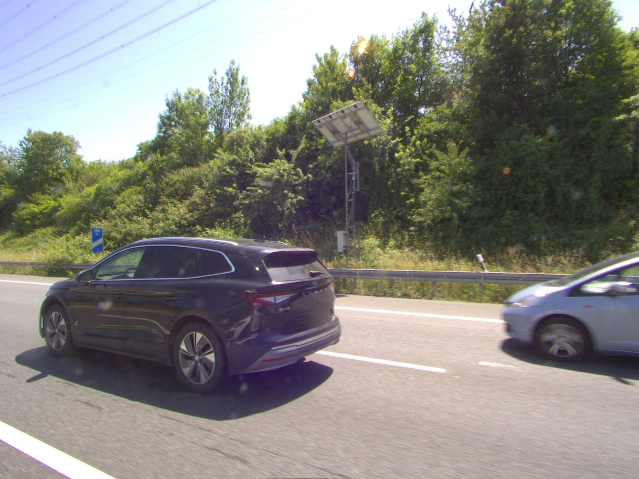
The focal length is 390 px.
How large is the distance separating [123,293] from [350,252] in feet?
42.7

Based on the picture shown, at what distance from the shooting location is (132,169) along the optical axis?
36.1m

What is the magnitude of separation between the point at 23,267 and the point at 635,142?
3247 centimetres

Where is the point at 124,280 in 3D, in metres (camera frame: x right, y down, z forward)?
(-2.36, 0.47, 4.64)

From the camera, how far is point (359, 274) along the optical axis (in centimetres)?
1336

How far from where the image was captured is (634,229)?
1330cm

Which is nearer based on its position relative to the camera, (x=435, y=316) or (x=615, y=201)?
(x=435, y=316)

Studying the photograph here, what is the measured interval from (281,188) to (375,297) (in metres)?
10.1

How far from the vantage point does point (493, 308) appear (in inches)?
396

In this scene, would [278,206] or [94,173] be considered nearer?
[278,206]

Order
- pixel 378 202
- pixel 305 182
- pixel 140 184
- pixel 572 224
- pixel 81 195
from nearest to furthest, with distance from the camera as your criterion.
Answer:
pixel 572 224 → pixel 378 202 → pixel 305 182 → pixel 140 184 → pixel 81 195

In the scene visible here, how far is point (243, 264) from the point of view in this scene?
401 cm

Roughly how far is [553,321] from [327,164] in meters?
15.8

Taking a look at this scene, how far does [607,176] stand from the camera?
599 inches

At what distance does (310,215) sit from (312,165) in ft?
9.68

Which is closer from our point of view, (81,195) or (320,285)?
(320,285)

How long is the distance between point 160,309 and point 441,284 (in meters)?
9.82

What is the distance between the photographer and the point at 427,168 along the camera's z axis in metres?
18.7

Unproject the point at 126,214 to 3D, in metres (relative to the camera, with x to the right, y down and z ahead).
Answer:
(-13.46, -1.66, 26.70)

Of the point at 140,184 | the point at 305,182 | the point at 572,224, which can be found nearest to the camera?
the point at 572,224

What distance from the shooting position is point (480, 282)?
1144cm

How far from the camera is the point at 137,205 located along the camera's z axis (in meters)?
27.2

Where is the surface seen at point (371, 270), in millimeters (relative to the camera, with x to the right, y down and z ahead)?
(1780, 1017, 13577)
